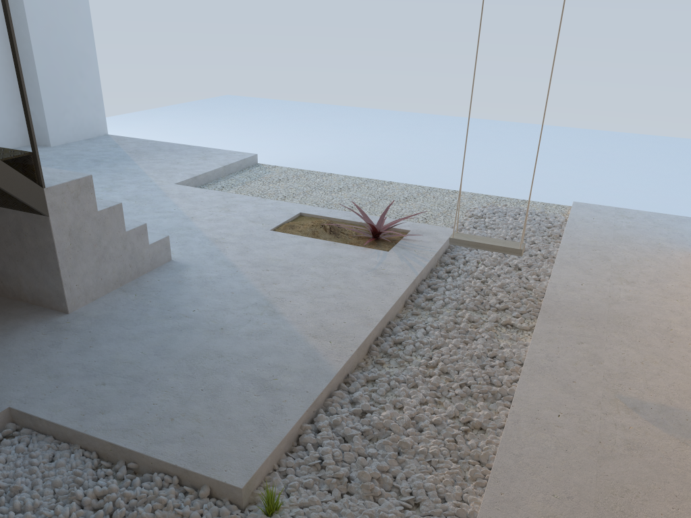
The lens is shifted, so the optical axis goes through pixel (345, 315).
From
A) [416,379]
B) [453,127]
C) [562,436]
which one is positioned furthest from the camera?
[453,127]

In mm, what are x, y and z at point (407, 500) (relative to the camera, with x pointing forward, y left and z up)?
(2336, -245, -728)

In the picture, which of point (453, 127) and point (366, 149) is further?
point (453, 127)

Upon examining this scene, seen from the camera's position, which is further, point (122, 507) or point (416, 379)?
point (416, 379)

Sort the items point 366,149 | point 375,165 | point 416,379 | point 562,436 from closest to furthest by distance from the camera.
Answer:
point 562,436
point 416,379
point 375,165
point 366,149

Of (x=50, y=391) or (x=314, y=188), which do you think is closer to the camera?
(x=50, y=391)

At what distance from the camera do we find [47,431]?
2.59 meters

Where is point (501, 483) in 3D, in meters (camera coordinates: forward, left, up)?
(2.38, -0.62, -0.67)

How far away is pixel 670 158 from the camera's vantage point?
38.0 ft

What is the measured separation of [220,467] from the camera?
233 centimetres

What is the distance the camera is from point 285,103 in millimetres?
16518

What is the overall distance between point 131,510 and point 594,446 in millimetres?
1935

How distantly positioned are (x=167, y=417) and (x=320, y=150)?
30.4ft

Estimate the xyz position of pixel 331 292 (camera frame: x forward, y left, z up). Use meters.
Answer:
(3.80, 0.09, 0.15)

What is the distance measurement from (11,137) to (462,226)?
5.49m

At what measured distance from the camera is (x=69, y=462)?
2441 mm

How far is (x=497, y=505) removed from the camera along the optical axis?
7.46 feet

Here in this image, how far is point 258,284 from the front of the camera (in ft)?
12.7

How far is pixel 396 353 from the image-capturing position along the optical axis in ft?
11.1

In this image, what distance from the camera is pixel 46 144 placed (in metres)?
7.30

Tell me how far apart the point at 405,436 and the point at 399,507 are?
431 mm

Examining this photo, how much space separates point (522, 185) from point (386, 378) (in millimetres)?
7211

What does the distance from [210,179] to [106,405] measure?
432 cm
